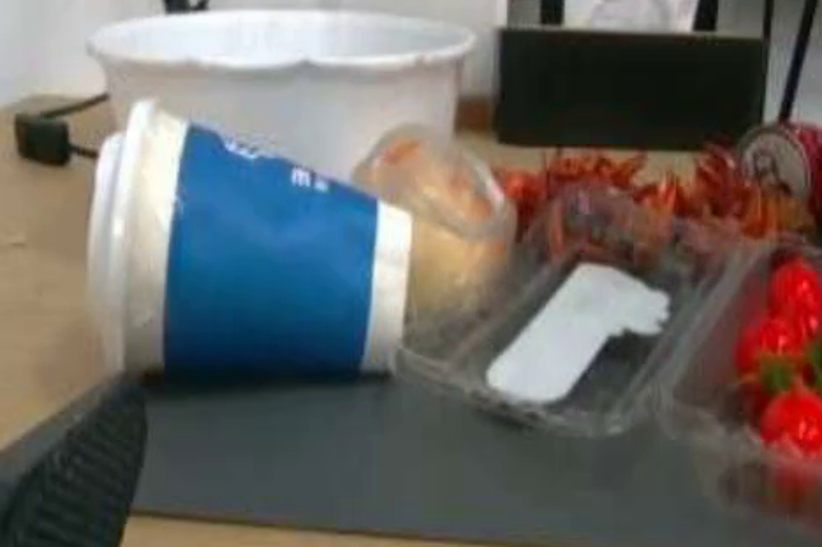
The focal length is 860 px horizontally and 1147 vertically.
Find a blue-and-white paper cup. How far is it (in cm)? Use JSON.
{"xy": [238, 261], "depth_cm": 31.7}
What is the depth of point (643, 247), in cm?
44.4
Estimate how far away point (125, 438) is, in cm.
11.0
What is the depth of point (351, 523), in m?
0.265
